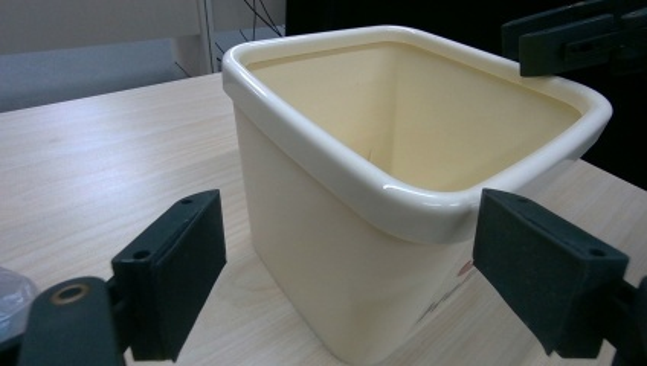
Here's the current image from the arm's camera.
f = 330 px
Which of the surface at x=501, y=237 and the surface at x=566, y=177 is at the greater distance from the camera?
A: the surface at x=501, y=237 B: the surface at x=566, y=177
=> B
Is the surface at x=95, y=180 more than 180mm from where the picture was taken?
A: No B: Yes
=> B
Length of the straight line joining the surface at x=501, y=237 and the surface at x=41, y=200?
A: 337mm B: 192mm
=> A
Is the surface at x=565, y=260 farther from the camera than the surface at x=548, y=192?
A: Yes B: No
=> B
